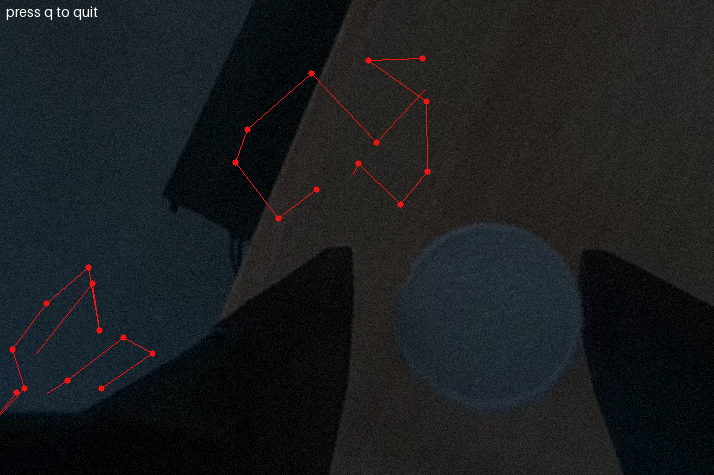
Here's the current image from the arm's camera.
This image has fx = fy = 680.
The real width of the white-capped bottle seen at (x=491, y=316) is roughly 2.3 centimeters.
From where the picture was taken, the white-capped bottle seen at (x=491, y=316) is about 8.5 centimeters away.
